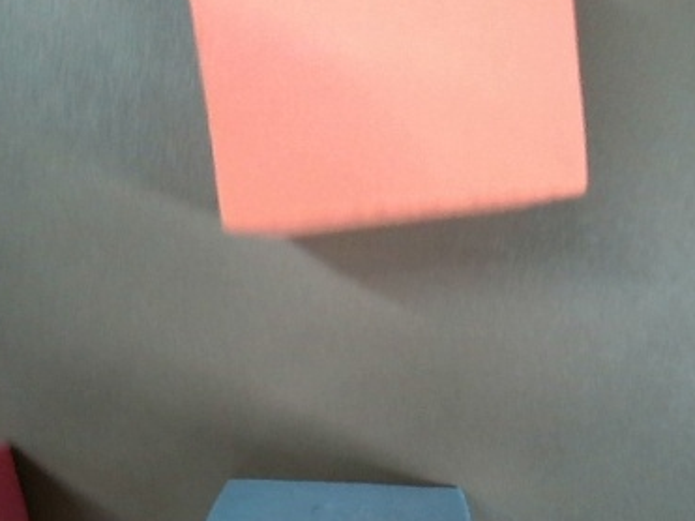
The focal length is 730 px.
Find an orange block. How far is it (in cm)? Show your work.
Position in the image: (388, 51)
Edges: (203, 75), (576, 43)
Size in pixels = √((576 − 203)² + (75 − 43)²) = 374 px
Physical size ≈ 5.8 cm
Distance from the camera = focal length × physical size / size in pixels = 730 × 5.8 / 374 = 11.3 cm
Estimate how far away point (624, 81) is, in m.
0.17
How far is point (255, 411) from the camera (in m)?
0.19
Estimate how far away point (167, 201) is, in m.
0.18
